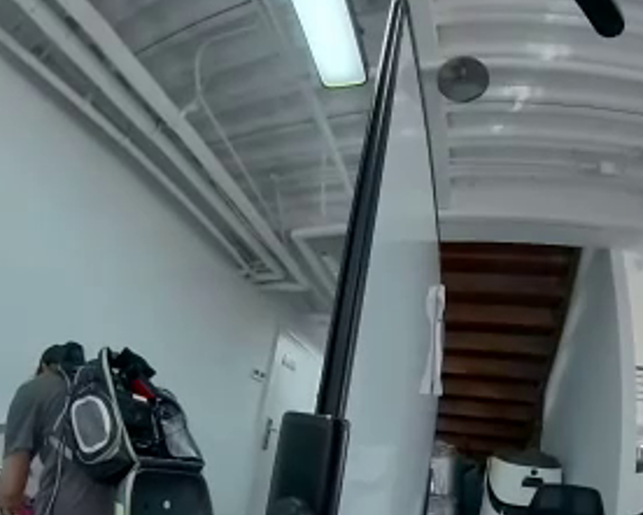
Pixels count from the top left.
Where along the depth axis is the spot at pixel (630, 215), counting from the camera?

I'd estimate 1.79 metres.

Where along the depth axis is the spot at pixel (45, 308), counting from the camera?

I'd estimate 1.51 metres.

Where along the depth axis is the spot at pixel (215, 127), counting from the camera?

I'd estimate 2.12 metres.

